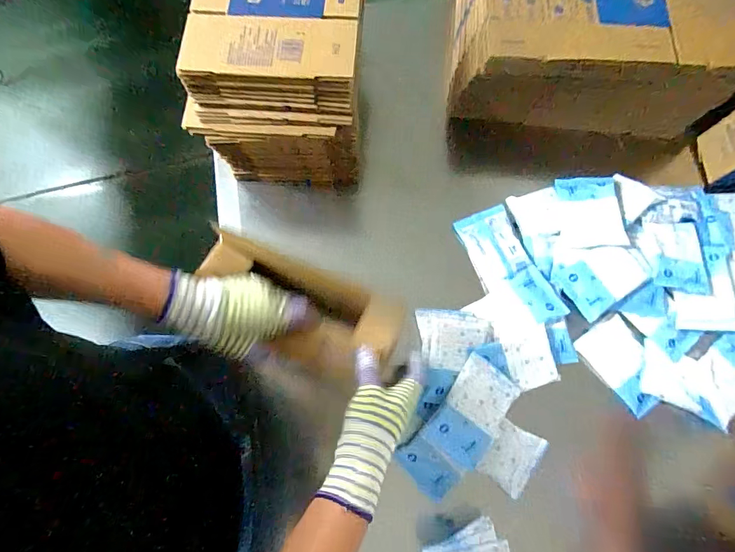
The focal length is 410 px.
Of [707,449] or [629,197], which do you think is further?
[707,449]

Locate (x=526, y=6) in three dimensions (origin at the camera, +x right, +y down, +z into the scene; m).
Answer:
(0.263, -0.448, 0.673)

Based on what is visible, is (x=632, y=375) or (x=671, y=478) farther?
(x=671, y=478)

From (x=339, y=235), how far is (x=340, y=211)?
6.4 centimetres

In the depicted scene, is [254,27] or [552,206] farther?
[552,206]

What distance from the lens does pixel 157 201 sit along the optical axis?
206.5 centimetres

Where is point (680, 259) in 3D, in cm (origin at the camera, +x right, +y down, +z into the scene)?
(49.0, -2.5, 63.6)

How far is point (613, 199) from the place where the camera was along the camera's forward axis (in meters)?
0.665

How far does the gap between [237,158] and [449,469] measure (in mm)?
572

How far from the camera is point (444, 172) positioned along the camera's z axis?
96.7 centimetres

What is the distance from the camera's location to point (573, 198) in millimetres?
692

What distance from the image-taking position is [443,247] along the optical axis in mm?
1050

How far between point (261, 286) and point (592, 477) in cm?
82.7

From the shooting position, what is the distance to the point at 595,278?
63.0 cm

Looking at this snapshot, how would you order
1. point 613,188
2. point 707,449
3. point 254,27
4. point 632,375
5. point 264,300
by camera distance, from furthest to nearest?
1. point 707,449
2. point 613,188
3. point 632,375
4. point 254,27
5. point 264,300

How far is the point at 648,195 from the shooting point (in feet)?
2.225

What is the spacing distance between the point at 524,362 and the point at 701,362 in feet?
0.908

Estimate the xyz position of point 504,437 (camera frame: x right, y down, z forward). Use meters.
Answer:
(0.189, 0.224, 0.561)

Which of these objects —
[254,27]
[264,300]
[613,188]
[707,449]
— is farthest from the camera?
[707,449]

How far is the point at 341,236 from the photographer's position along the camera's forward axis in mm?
1075

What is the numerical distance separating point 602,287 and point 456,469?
0.353 metres

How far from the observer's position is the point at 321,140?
0.600 meters

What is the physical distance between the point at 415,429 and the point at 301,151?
0.446 m
